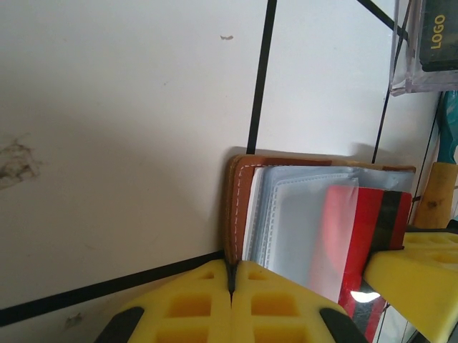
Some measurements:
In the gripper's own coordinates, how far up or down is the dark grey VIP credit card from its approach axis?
Up: 7.2 centimeters.
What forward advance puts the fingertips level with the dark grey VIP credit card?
8.8 centimeters.
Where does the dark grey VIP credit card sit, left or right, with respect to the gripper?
Right.
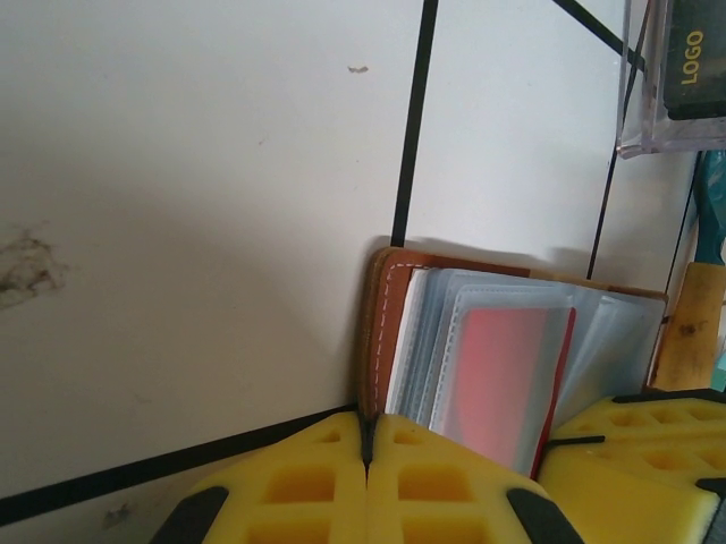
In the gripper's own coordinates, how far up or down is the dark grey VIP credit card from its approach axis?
Up: 6.1 centimeters.
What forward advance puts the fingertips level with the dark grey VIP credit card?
8.6 centimeters.
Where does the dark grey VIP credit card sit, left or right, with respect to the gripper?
Right.
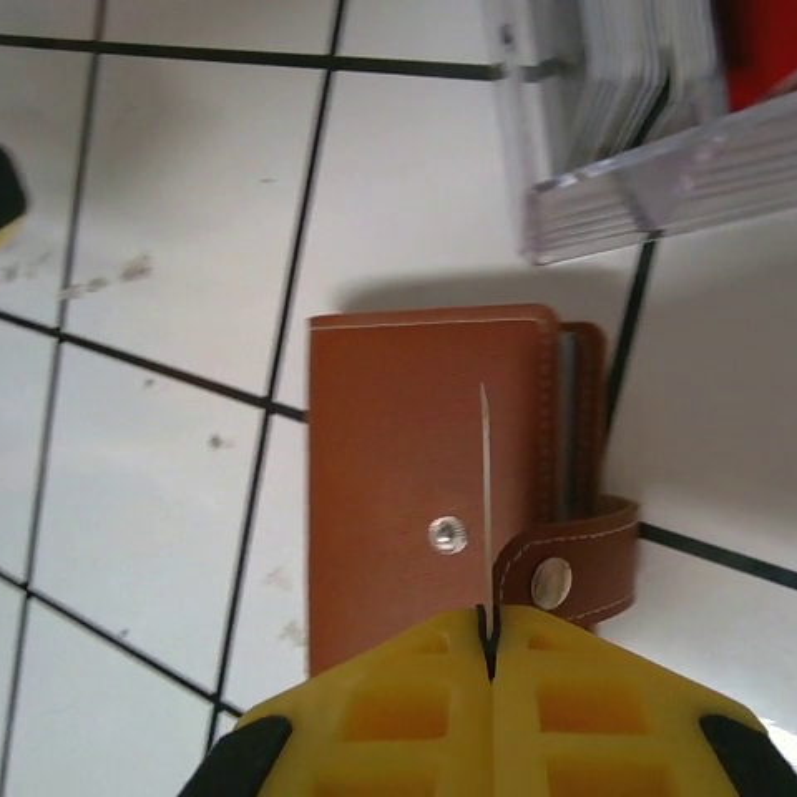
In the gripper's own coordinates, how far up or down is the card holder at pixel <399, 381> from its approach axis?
Up: 0.9 centimeters.
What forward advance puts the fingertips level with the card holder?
7.3 centimeters.
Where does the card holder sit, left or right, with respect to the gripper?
Left.
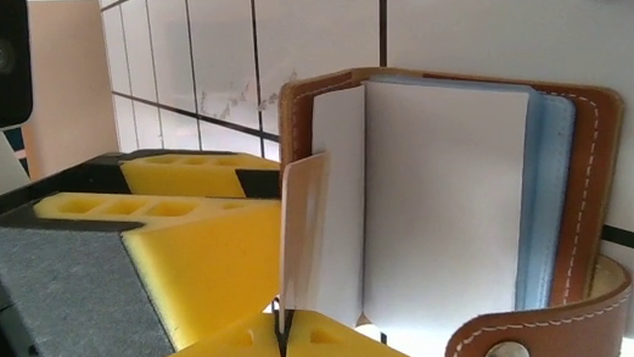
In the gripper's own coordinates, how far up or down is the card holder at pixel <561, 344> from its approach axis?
Down: 1.0 centimeters.
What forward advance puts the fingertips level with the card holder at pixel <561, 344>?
0.8 centimeters.
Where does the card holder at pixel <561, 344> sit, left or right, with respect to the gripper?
Right.
